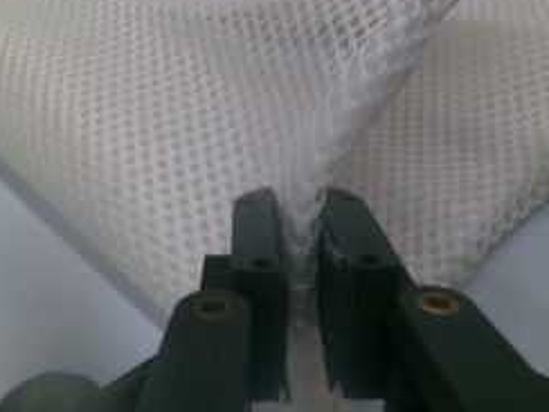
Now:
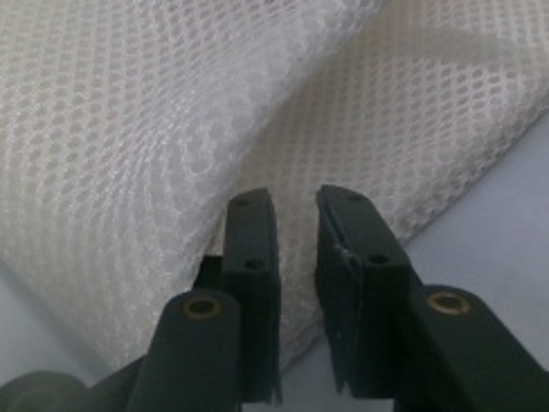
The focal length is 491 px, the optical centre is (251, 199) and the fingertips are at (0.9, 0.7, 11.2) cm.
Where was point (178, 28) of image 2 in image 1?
[259, 57]
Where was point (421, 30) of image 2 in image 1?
[485, 54]
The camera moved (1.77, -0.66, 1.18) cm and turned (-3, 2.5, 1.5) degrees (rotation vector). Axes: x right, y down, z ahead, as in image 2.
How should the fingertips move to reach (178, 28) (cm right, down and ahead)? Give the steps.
Match in image 1: (259, 57)
Lens distortion: small
Corrected for the turn = (259, 57) rotated by (3, -2.5, -1.5) degrees = (233, 29)
Parallax in x = 233 - 178 = 55 px
Pixels from centre = 233 - 251 = -18 px
Depth = (focal length * move right - pixels from centre * move ahead) / parallax = (491 * 1.77 - (-18) * 1.18) / 55 = (869.07 - (-21.24)) / 55 = 890.31 / 55 = 16.2 cm
Right of the camera = (x - centre x) * depth / focal length = (178 - 251) * 16.2 / 491 = -2.4 cm
Down from the camera = (y - centre y) * depth / focal length = (28 - 199) * 16.2 / 491 = -5.6 cm
Offset = (right, down, depth) - fingertips = (-2.4, -5.6, 16.2) - (0.9, 0.7, 11.2) = (-3.3, -6.3, 5.0) cm
Would the fingertips close on that exact spot? no
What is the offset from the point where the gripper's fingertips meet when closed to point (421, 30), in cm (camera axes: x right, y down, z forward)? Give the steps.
Match in image 1: (485, 54)
Lens distortion: small
Corrected for the turn = (485, 54) rotated by (3, -2.5, -1.5) degrees = (459, 23)
Parallax in x = 459 - 421 = 38 px
Pixels from centre = 459 - 251 = 208 px
Depth = (focal length * move right - pixels from centre * move ahead) / parallax = (491 * 1.77 - 208 * 1.18) / 38 = (869.07 - 245.44) / 38 = 623.63 / 38 = 16.4 cm
Right of the camera = (x - centre x) * depth / focal length = (421 - 251) * 16.4 / 491 = 5.7 cm
Down from the camera = (y - centre y) * depth / focal length = (30 - 199) * 16.4 / 491 = -5.6 cm
Offset = (right, down, depth) - fingertips = (5.7, -5.6, 16.4) - (0.9, 0.7, 11.2) = (4.8, -6.3, 5.2) cm
Would the fingertips close on that exact spot? no
